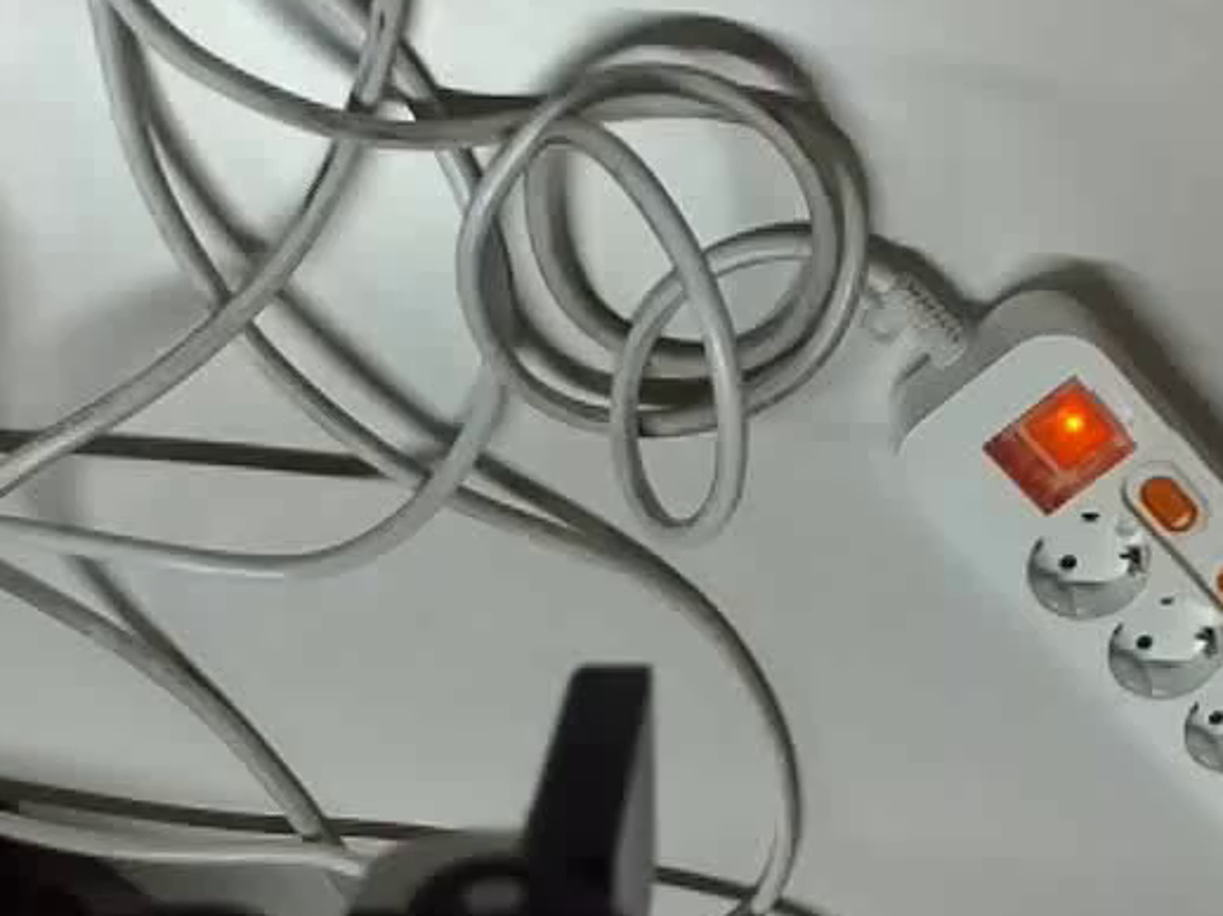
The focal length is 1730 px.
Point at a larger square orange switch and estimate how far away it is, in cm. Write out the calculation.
Pixel: (1063, 442)
Edge pixels: (1018, 483), (1107, 409)
Size in pixels = sqrt((1107 - 1018)^2 + (483 - 409)^2) = 116 px
Real size ≈ 3.5 cm
Depth = focal length * real size / size in pixels = 1730 * 3.5 / 116 = 52.2 cm
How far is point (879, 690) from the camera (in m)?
0.610
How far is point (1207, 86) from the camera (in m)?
0.506
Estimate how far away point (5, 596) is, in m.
0.581
